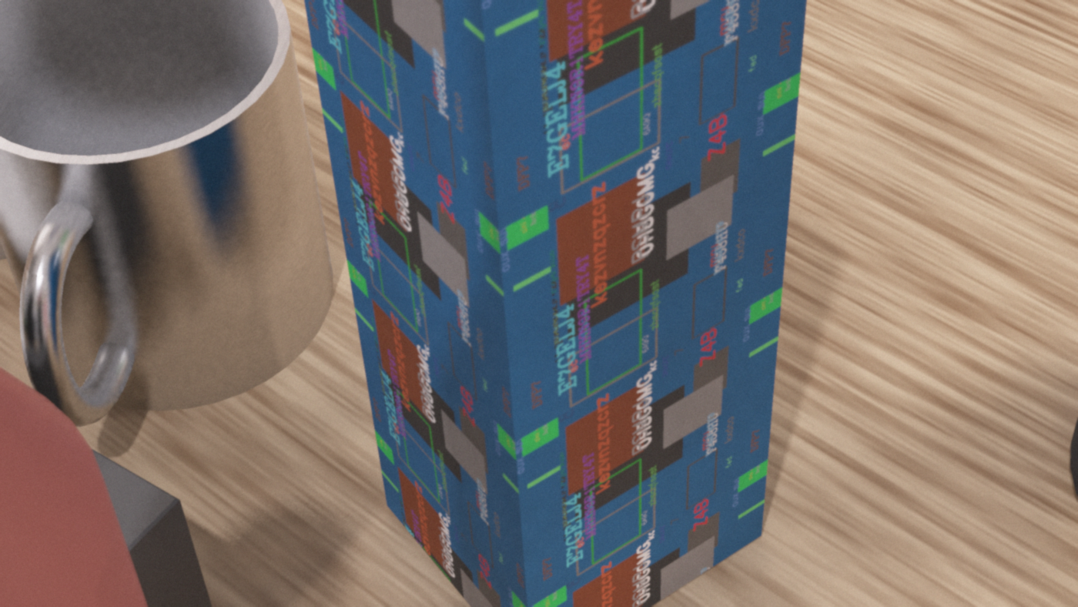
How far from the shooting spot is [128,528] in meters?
0.422

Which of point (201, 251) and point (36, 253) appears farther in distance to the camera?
point (201, 251)

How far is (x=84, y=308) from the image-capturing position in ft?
1.607

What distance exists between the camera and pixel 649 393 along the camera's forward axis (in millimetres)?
404

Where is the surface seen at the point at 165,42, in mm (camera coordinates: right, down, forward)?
(-107, -75, 531)

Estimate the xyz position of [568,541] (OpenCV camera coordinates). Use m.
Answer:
(0.007, 0.054, 0.421)

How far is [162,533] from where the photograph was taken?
0.427 m

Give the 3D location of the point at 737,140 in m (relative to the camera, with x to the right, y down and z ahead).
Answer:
(0.039, -0.032, 0.366)

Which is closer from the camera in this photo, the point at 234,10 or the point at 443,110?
the point at 443,110

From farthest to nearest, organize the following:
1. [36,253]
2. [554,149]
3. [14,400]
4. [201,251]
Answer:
[201,251]
[36,253]
[554,149]
[14,400]

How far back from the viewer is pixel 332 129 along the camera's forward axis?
38.9 centimetres

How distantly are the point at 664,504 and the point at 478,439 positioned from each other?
59mm

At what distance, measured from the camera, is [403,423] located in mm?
443

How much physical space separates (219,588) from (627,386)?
14.0 centimetres

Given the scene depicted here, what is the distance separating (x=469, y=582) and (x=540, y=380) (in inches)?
3.98

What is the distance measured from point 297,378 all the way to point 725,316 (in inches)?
6.43

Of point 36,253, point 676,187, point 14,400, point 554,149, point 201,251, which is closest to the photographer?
point 14,400

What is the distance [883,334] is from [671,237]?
0.561 feet

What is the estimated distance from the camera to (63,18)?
0.514 metres

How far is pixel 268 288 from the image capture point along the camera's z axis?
50.2cm

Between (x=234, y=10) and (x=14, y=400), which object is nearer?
(x=14, y=400)

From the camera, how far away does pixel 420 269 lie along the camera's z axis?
38.4 cm

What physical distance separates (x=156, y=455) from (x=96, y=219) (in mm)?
77
